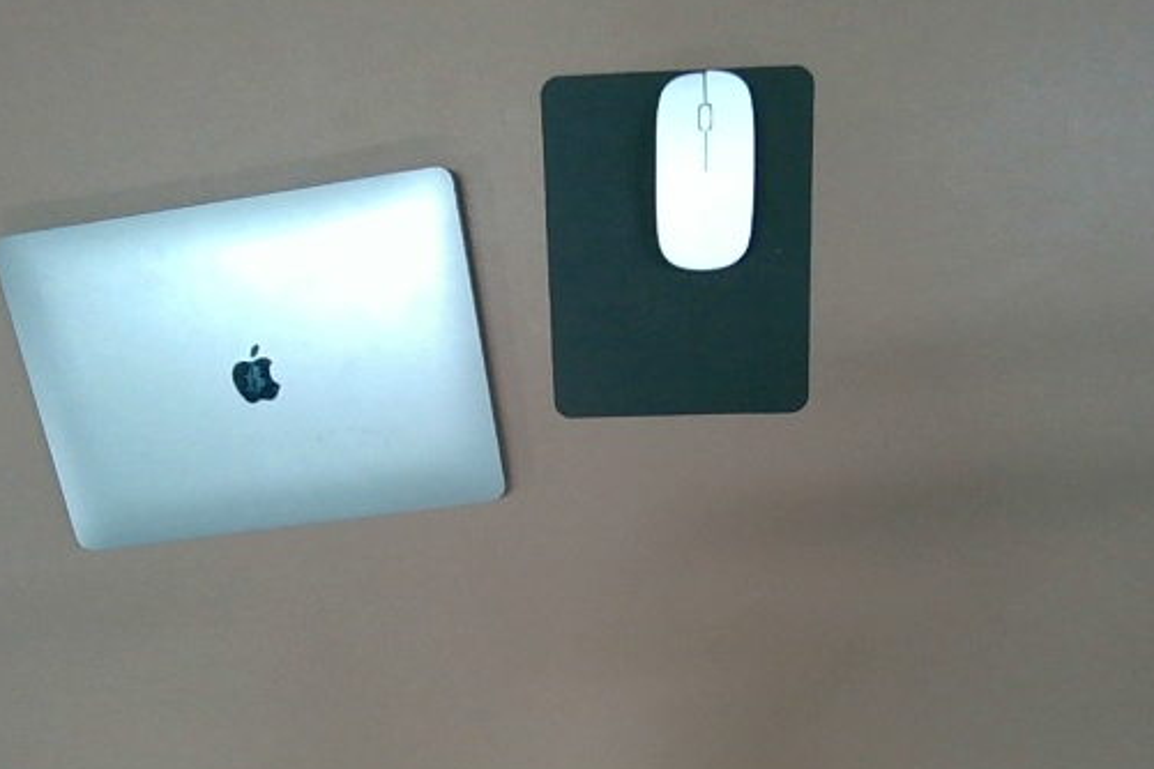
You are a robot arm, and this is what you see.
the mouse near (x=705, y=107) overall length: 11 cm.
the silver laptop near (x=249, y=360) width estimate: 21 cm.
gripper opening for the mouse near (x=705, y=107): 6 cm.
